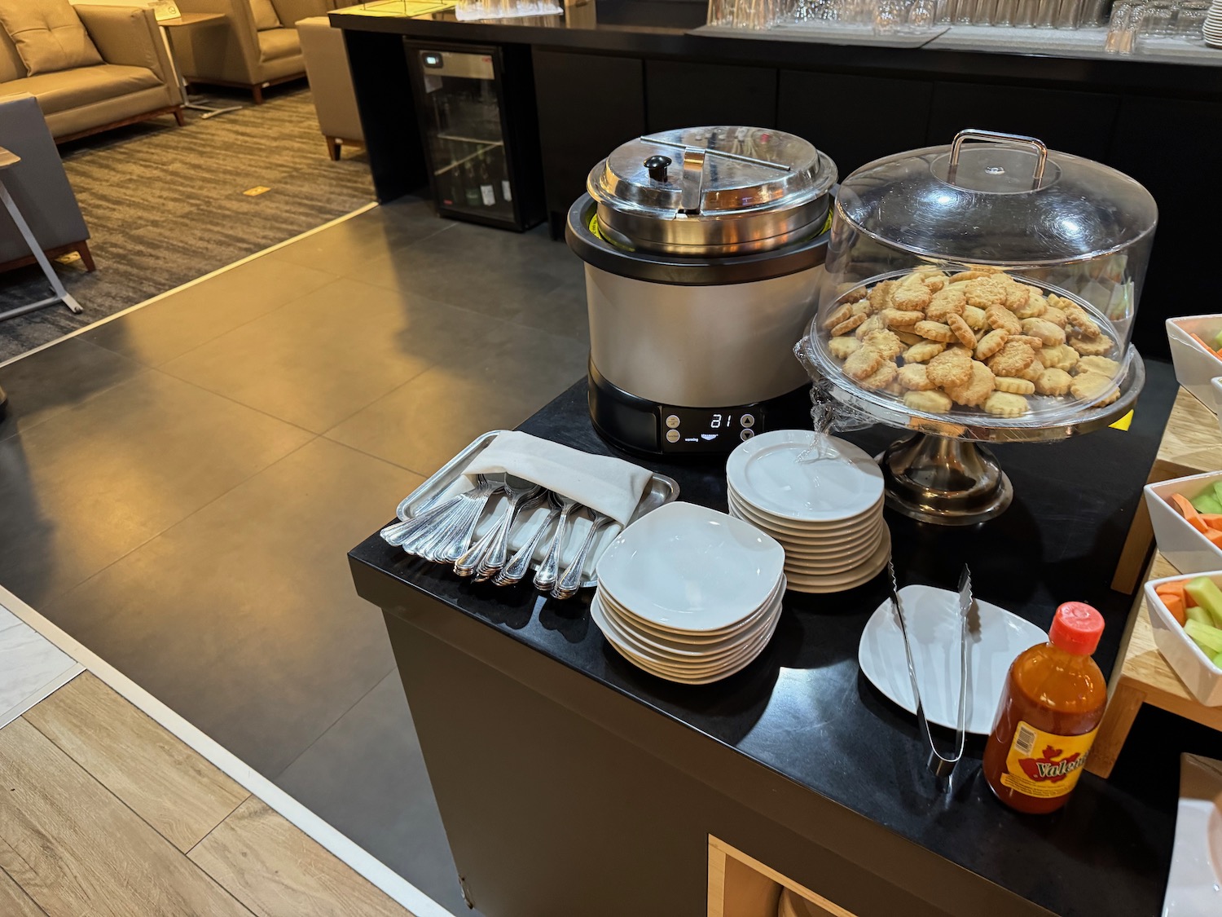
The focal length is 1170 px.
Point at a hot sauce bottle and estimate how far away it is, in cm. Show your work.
Pixel: (1048, 714)
Endpoints: (1018, 809), (1084, 604)
Span in the image = √((1084 - 1018)² + (809 - 604)²) = 215 px
Actual span ≈ 15.4 cm
Distance from the camera = focal length · actual span / span in the image = 1170 · 15.4 / 215 = 83.8 cm
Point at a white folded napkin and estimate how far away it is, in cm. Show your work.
Pixel: (567, 472)
Endpoints: (484, 450), (643, 491)
Span in the image = √((643 - 484)² + (491 - 450)²) = 164 px
Actual span ≈ 16.1 cm
Distance from the camera = focal length · actual span / span in the image = 1170 · 16.1 / 164 = 114.9 cm
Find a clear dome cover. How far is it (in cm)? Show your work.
Pixel: (984, 281)
Endpoints: (820, 303), (1148, 259)
Span in the image = √((1148 - 820)² + (303 - 259)²) = 331 px
Actual span ≈ 32.4 cm
Distance from the camera = focal length · actual span / span in the image = 1170 · 32.4 / 331 = 114.5 cm
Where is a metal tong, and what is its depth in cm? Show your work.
Pixel: (956, 753)
Endpoints: (946, 778), (963, 565)
Span in the image = √((963 - 946)² + (778 - 565)²) = 214 px
Actual span ≈ 16.8 cm
Distance from the camera = focal length · actual span / span in the image = 1170 · 16.8 / 214 = 91.9 cm
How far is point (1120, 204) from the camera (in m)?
1.16
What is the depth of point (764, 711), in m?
0.99
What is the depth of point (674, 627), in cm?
95.8
